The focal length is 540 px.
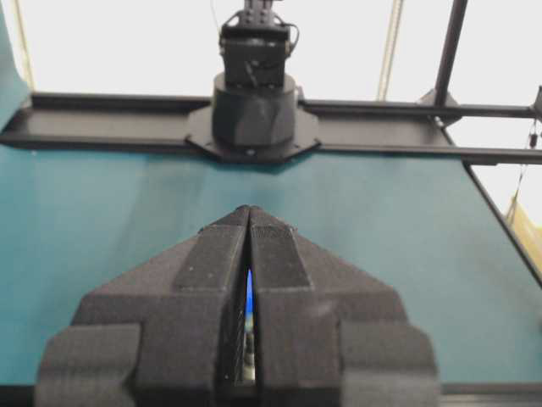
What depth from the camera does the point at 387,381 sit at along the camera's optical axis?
0.229 ft

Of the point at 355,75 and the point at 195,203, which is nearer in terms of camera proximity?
the point at 195,203

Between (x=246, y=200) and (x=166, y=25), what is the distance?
965mm

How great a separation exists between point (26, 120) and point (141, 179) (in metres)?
0.32

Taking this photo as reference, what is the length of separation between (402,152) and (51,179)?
0.53 metres

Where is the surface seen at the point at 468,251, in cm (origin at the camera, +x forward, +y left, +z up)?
(62.3, -24.0, -5.9)

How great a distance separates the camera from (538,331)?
514 mm

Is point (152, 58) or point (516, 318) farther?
point (152, 58)

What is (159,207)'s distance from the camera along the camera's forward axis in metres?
0.71

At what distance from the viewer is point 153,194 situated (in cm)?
73.5

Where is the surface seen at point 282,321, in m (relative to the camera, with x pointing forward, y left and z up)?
(0.079, -0.003, -0.018)

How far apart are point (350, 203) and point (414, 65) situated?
1025 millimetres

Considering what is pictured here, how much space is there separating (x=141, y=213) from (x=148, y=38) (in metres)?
0.98

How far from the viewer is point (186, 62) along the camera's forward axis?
157.2cm

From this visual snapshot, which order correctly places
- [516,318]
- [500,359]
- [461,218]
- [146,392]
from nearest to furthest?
[146,392], [500,359], [516,318], [461,218]

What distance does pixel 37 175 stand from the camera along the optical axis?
30.78 inches

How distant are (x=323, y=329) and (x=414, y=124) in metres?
0.91

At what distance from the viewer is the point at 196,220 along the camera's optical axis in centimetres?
68.0

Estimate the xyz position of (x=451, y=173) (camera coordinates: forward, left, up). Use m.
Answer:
(0.786, -0.278, 0.039)

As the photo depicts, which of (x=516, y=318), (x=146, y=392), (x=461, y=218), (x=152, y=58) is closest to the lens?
(x=146, y=392)

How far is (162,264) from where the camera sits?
0.335 ft

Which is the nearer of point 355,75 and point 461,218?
point 461,218

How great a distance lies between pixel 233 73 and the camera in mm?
743
